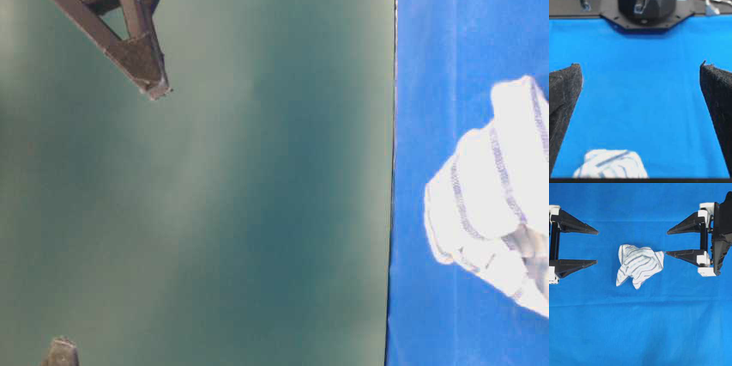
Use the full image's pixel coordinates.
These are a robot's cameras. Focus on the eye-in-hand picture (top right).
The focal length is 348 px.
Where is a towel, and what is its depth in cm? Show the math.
Pixel: (611, 170)
Edges: (582, 163), (643, 163)
Span in the image = 643 - 582 = 61 px
Physical span ≈ 7.5 cm
Distance = focal length · physical span / span in the image = 348 · 7.5 / 61 = 42.8 cm
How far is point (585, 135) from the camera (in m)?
0.502
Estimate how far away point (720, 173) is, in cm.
44.7
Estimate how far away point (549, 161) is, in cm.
12.8
